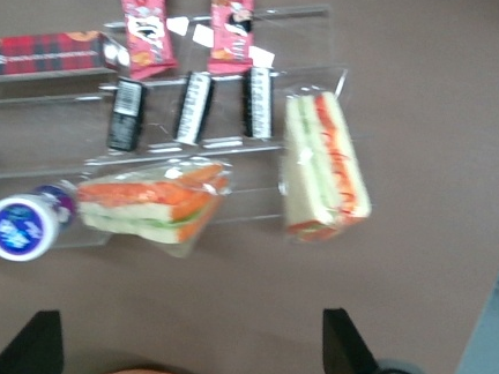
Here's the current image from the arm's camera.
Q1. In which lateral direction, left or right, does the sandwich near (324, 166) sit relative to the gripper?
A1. Right.

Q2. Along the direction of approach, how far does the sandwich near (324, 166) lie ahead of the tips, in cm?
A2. 23.7 centimeters.

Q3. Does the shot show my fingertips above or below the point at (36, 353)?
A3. Above.

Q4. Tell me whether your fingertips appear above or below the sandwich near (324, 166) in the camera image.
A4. Below.

